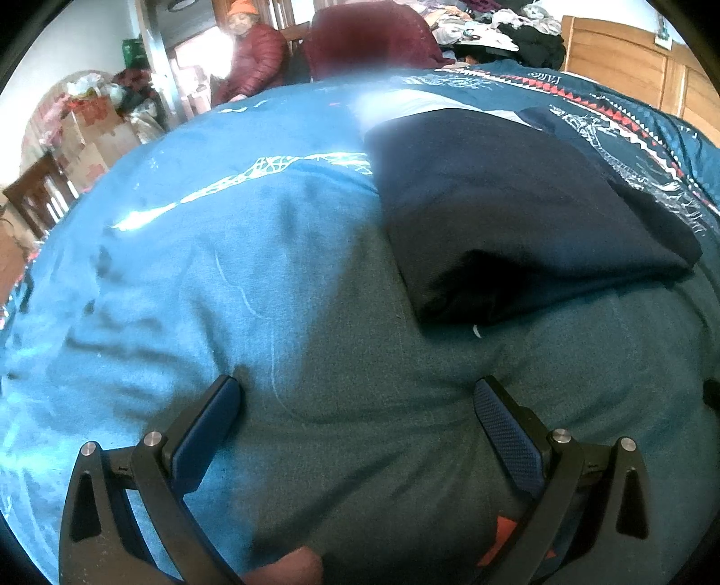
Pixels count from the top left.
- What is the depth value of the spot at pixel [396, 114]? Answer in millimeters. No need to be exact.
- I'd say 236 millimeters.
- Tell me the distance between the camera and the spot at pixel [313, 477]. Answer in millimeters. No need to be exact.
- It's roughly 77 millimeters from the lens.
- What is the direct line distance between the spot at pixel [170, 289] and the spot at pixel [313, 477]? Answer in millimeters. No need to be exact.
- 128 millimeters or so.
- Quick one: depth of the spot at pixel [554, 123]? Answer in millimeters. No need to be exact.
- 221 millimeters, roughly.
